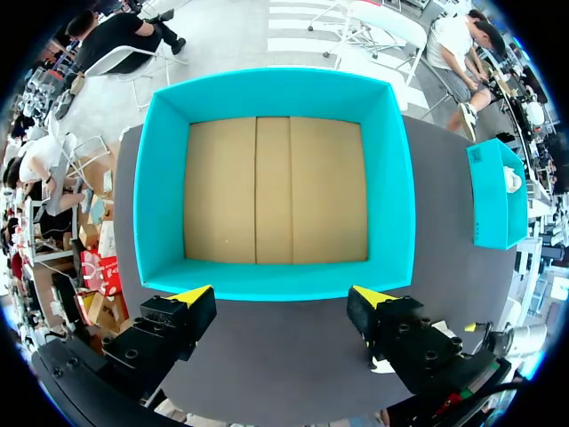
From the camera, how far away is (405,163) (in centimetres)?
20.1

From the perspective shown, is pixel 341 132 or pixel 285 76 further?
pixel 341 132

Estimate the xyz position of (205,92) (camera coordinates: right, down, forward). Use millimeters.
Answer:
(-123, -200, 232)

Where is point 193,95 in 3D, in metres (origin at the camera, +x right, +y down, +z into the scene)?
(-0.146, -0.200, 0.234)

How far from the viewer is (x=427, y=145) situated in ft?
1.120

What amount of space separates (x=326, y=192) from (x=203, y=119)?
28.6cm

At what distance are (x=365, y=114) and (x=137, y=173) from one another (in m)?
0.394

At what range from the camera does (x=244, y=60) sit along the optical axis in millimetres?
1078

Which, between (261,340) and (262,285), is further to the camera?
(261,340)

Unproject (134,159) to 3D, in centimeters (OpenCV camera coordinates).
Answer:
(-36.3, -14.2, 33.8)

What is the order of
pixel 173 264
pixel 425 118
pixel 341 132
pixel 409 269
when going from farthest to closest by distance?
pixel 425 118 → pixel 341 132 → pixel 173 264 → pixel 409 269

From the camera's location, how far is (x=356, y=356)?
0.341 m

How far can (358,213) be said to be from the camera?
1.100ft

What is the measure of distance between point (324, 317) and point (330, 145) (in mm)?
341

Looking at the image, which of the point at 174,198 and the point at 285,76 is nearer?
the point at 285,76

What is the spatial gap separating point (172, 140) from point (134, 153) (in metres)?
0.180

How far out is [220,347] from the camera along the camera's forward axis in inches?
13.33

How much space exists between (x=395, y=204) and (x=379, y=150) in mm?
98

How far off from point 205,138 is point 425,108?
5.965 ft

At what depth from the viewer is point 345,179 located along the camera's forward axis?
334 mm

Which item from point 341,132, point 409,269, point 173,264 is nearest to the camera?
point 409,269

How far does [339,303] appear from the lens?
34.0 centimetres

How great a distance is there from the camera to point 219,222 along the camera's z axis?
332 mm
